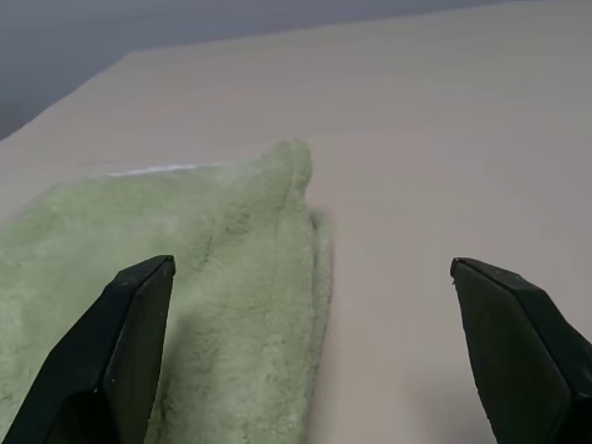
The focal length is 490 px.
[request] What distance separates the point at column 444, row 414 from the camera? (in metres) Roughly is fine. Just the number.
[reply] 0.15
[request] How much distance separates the camera from the point at column 264, row 394? (in metres) Roughly is fine. Just the number.
[reply] 0.12
[request] How far are the point at column 531, row 420 and the point at column 444, row 414 from each other? (in metres) Roughly is fine. Just the number.
[reply] 0.07
[request] how far away is the point at column 522, row 333 from the camera in this shot
(in metres) Roughly is fine. Just the number.
[reply] 0.09
[request] How far apart, point to point, are the point at column 534, row 384 and the point at column 522, row 333? (in metres) Roughly is fine. Just the number.
[reply] 0.01
[request] Say how far the point at column 575, row 384 is from the point at column 557, row 335. (in metres) Roughly is fine. Just the number.
[reply] 0.01
[request] What is the distance between the camera and the point at column 534, row 384? (in metres) Roughly is fine. Just the number.
[reply] 0.08
